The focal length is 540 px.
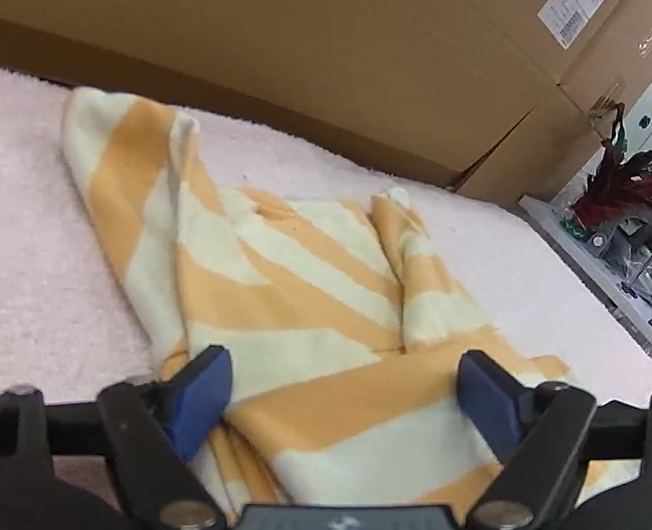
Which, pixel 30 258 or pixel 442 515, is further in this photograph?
pixel 30 258

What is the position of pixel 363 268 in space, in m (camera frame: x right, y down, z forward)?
(0.019, 0.002, 0.269)

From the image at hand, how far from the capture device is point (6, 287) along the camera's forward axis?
143 millimetres

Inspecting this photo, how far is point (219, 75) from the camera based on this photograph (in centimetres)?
30.6

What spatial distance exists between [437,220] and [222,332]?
28.4cm

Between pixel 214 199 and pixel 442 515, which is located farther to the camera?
pixel 214 199

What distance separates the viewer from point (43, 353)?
0.448 feet

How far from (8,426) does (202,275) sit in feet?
0.321

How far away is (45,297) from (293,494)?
9.5 cm

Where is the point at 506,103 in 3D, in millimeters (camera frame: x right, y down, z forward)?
(171, -152, 472)

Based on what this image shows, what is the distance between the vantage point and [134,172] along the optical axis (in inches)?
7.68

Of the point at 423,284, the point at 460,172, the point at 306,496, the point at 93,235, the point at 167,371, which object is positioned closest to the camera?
the point at 306,496

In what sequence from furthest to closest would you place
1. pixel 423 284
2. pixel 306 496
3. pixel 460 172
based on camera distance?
pixel 460 172 → pixel 423 284 → pixel 306 496

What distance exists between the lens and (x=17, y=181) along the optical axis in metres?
0.175

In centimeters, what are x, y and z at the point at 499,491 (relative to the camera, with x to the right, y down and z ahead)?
(2.4, 3.2, 6.7)

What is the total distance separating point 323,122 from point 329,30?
0.079 metres

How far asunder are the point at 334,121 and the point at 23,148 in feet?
0.801

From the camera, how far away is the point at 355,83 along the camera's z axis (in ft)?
1.198

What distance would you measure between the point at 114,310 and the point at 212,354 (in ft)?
0.180

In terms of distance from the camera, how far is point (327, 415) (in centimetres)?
13.8

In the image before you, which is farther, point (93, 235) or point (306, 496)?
point (93, 235)

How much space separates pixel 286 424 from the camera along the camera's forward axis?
0.427ft

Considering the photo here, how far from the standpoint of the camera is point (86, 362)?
0.474 ft
